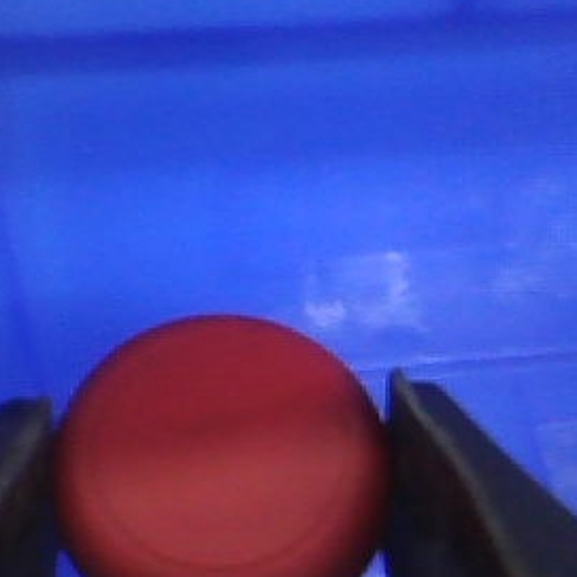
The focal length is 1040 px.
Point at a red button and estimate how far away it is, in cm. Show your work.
Pixel: (222, 469)
Opposite edges: (56, 458), (383, 501)
Size in the image = sqrt((383 - 56)**2 + (501 - 458)**2) = 330 px
Actual size ~ 3.3 cm
Depth = focal length * actual size / size in the image = 1040 * 3.3 / 330 = 10.4 cm
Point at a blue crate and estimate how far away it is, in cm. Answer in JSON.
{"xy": [477, 79], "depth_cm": 15.4}
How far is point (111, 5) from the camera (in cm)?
13.5
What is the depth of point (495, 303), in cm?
21.5
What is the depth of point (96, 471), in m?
0.103
